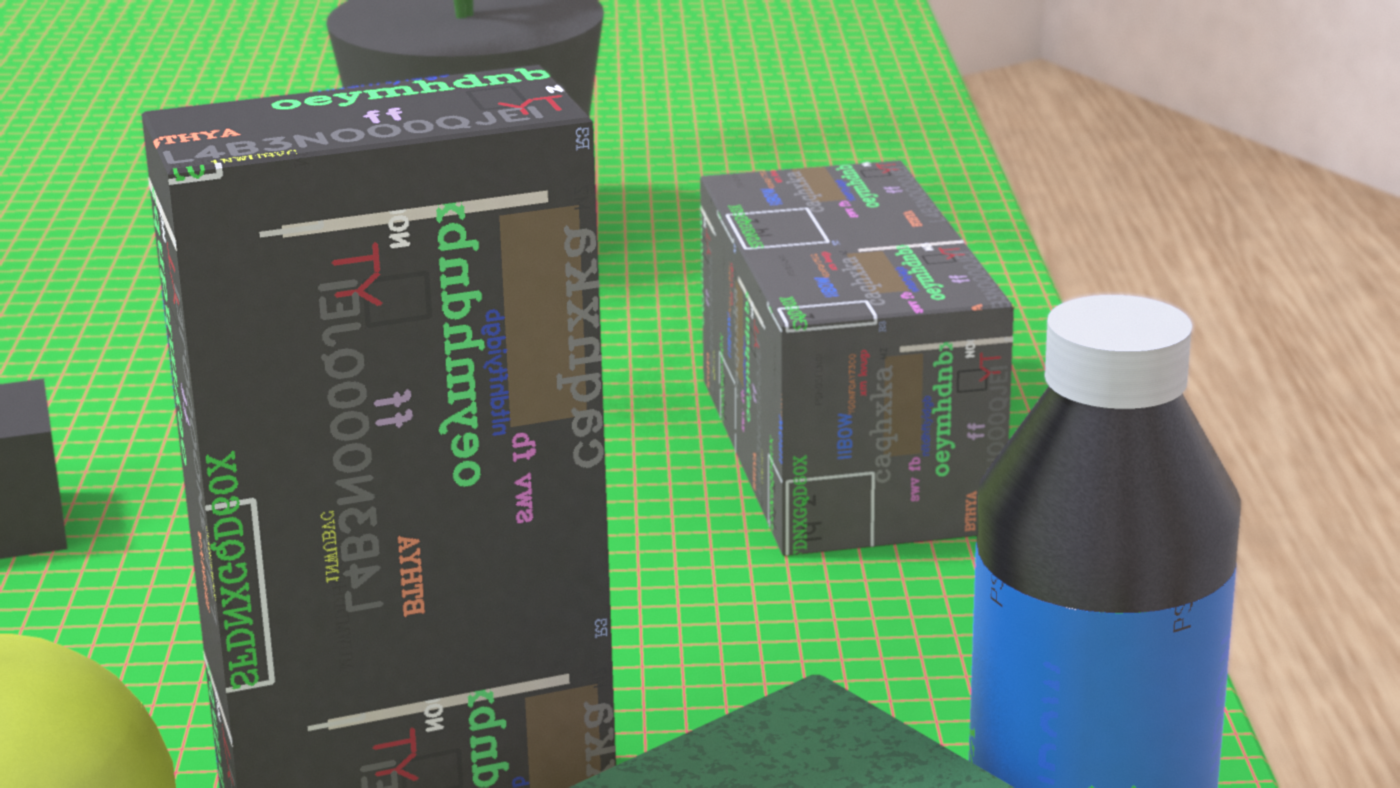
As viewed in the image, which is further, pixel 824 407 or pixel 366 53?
pixel 366 53

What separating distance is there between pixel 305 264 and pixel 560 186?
5.5 centimetres

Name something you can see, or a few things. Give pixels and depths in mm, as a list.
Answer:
- box (852, 354): 686 mm

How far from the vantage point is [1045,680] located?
532mm

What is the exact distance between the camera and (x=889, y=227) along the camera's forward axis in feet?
2.438

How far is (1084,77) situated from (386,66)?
11.010ft

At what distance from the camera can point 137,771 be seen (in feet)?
1.690

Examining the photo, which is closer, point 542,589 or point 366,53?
point 542,589

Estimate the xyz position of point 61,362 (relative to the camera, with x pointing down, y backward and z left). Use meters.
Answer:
(-0.011, -0.841, 0.216)

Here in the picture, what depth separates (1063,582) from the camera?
1.707 ft

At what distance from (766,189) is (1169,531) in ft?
0.935

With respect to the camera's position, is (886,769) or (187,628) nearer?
(886,769)

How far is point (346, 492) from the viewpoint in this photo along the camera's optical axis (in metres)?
0.526

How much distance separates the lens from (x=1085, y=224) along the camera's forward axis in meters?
3.498

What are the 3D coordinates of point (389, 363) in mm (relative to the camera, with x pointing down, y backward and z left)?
(-6, -517, 65)

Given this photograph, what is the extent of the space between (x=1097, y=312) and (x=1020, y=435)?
0.102 feet

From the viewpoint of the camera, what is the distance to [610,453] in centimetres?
77.2

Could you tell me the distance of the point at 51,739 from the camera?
0.503 m
